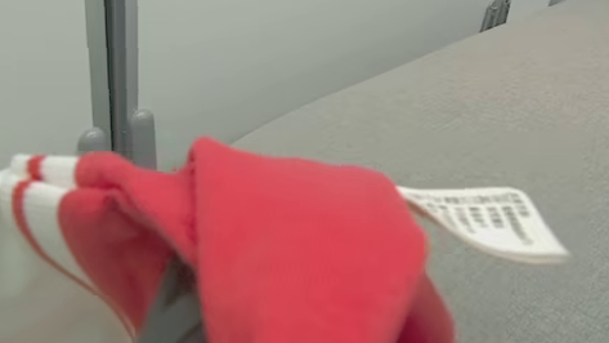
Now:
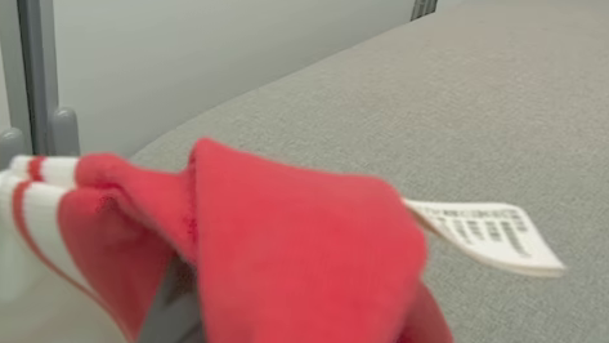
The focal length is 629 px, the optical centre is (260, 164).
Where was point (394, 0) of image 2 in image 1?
[465, 11]
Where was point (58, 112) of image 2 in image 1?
[137, 114]
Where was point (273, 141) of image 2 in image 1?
[356, 143]
